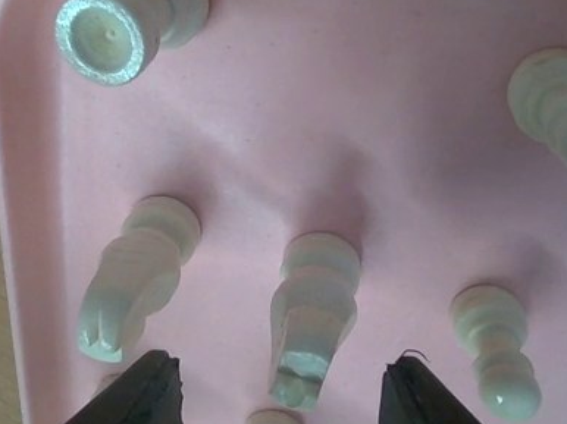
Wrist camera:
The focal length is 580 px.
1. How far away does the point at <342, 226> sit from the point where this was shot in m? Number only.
0.124
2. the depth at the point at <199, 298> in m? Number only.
0.140
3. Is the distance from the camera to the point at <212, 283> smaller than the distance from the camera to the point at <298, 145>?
nope
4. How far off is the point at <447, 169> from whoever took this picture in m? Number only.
0.113
